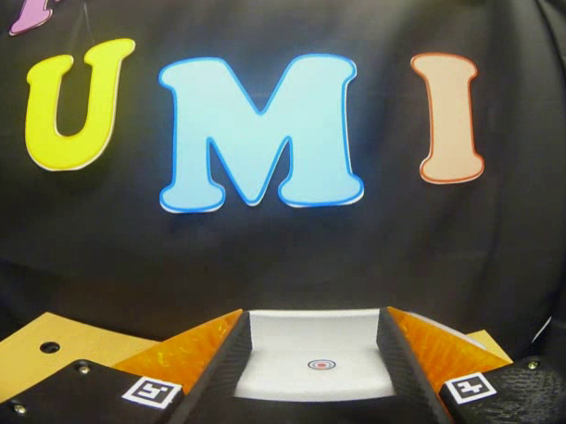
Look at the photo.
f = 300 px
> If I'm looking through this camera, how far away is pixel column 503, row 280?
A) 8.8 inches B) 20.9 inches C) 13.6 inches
B)
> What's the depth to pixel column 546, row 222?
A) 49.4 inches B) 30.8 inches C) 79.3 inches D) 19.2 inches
D)
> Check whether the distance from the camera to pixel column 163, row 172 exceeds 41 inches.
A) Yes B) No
B)
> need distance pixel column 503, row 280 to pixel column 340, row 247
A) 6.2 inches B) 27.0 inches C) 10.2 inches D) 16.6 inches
D)
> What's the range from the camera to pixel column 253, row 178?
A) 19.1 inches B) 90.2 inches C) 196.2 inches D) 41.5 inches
A)
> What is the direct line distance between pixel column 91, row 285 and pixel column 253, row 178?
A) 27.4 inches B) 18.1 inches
B)
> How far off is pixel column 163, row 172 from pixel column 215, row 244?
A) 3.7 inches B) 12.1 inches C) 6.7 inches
C)
